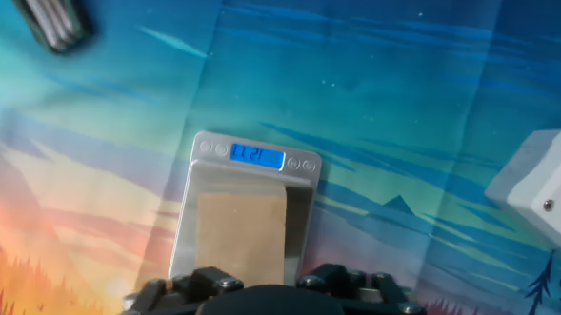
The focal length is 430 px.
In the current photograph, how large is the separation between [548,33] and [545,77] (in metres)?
0.035

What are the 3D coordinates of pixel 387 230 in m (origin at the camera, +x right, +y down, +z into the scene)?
(0.088, 0.061, 0.358)

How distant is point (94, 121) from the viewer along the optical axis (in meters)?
0.354

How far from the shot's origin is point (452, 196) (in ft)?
1.168

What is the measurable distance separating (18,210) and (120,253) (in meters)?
0.091

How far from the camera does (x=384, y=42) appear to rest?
35.1 cm

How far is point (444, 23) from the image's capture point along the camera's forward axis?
350mm

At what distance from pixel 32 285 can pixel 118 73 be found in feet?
0.627

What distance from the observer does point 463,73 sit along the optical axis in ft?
1.153

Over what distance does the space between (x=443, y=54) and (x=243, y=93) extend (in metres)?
0.166

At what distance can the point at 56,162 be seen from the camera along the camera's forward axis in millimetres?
356

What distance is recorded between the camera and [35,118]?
0.354 m

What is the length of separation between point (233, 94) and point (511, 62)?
227mm

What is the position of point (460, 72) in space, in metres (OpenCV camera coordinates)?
(0.146, -0.069, 0.351)

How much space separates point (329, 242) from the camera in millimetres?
358

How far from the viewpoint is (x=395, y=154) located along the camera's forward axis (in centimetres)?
35.5

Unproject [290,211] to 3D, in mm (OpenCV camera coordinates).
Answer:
(8, 44, 348)

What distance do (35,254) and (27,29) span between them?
0.609 feet
